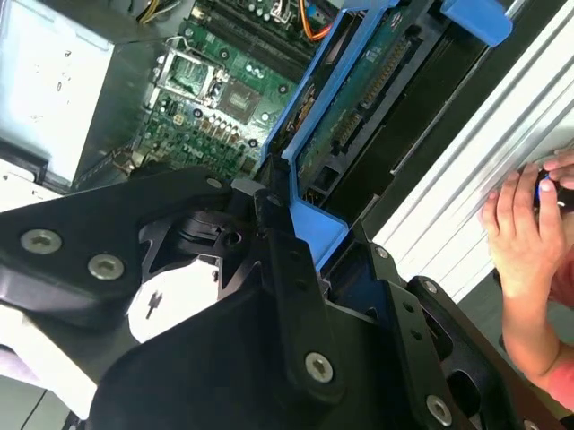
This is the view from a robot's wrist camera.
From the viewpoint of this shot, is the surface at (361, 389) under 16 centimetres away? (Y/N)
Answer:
Y.
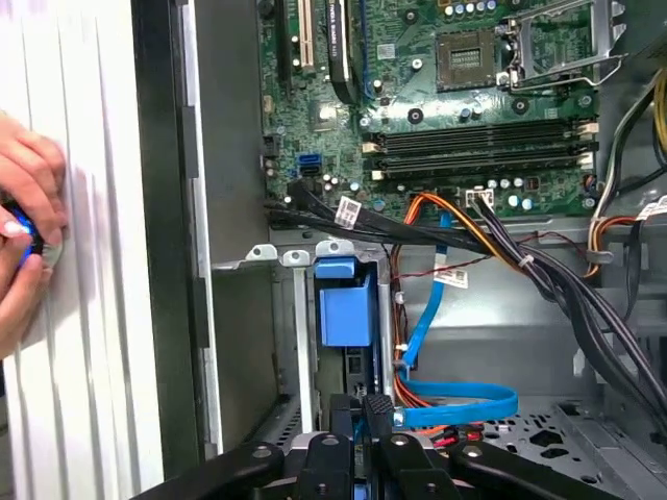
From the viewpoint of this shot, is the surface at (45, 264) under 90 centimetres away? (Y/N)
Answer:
Y.
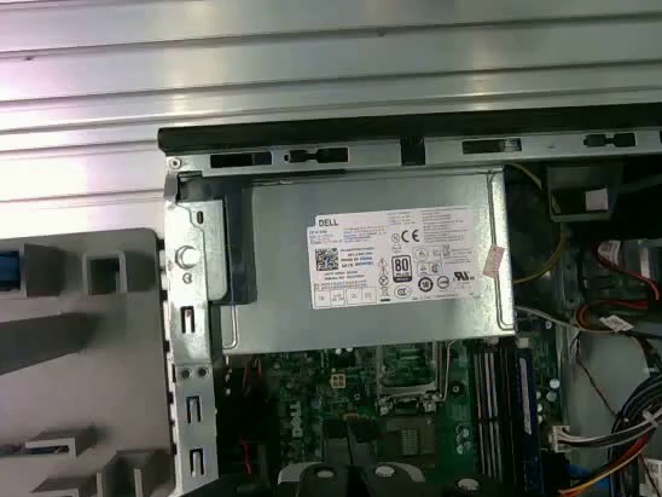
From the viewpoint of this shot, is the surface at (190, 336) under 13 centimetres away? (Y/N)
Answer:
N.
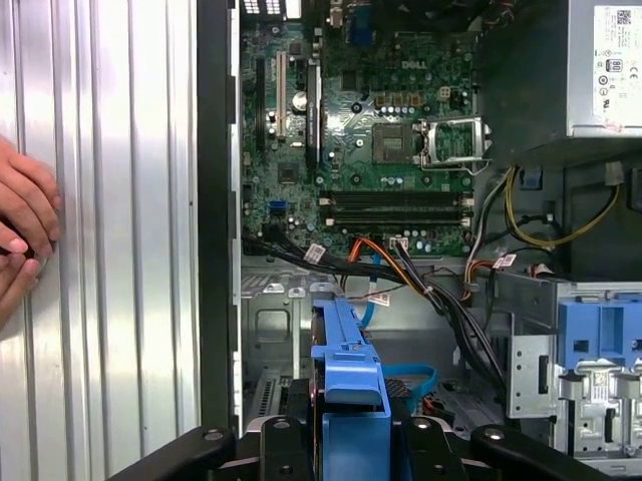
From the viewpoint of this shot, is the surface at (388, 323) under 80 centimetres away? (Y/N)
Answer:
Y.
